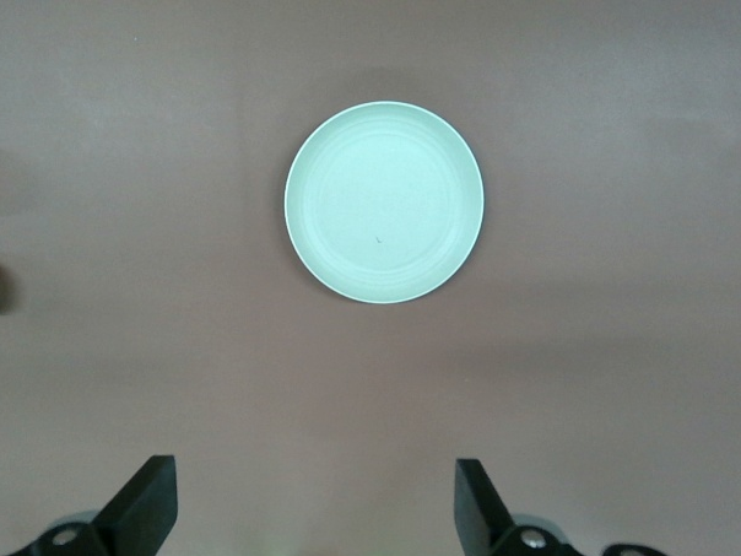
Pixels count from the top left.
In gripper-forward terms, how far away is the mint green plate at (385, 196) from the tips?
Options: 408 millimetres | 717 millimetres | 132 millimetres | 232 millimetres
408 millimetres
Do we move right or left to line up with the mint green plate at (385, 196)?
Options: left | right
right
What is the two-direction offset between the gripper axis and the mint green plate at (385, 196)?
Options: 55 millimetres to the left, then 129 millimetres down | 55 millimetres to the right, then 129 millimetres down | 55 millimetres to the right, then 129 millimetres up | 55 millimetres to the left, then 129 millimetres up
55 millimetres to the right, then 129 millimetres up
